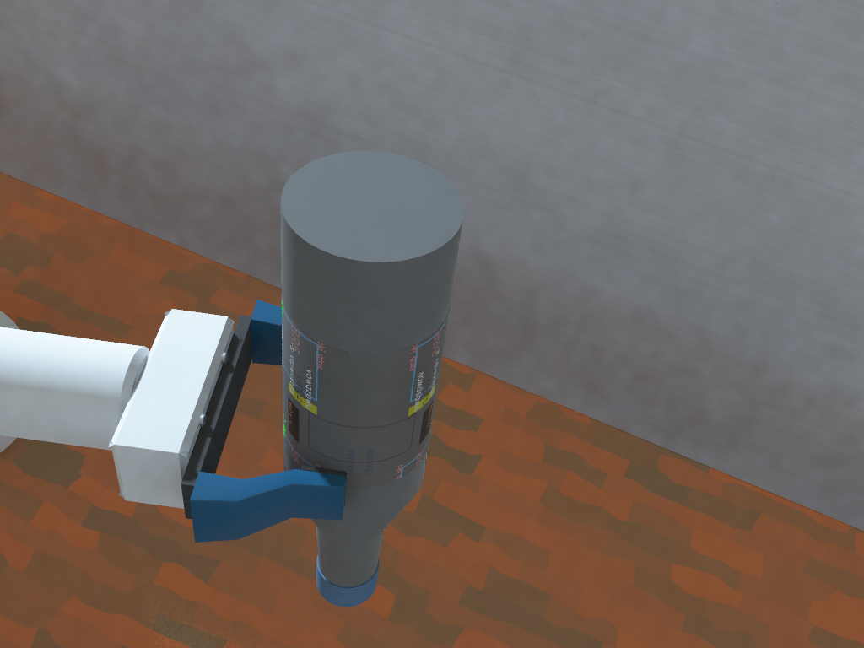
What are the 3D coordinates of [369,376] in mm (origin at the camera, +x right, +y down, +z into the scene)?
(-21, 18, 328)

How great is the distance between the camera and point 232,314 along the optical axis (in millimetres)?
739

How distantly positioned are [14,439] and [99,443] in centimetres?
34.2

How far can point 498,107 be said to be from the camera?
0.686m

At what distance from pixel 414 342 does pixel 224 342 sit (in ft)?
0.362

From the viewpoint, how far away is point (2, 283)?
74.5cm

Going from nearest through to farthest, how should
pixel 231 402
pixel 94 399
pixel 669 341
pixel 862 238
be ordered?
pixel 94 399 < pixel 231 402 < pixel 862 238 < pixel 669 341

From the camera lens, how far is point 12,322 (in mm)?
693

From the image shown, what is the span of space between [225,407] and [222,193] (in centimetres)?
61.4

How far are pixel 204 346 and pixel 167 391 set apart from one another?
1.08 inches

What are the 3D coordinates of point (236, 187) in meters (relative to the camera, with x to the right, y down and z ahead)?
(-0.192, -0.134, 0.941)

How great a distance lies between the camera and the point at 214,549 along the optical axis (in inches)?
25.63

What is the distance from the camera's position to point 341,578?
446 millimetres

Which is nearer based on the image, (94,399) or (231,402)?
(94,399)

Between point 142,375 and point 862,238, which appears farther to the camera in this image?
point 862,238

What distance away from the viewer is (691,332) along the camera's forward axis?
814 mm

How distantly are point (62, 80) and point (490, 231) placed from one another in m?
0.442

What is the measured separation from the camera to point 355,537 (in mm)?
411

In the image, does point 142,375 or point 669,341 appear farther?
point 669,341

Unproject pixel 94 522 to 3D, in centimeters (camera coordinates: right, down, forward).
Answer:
(-23.2, 13.6, 65.7)

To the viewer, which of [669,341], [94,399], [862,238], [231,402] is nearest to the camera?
[94,399]

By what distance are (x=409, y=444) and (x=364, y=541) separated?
7.6 centimetres

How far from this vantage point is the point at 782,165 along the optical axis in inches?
24.29
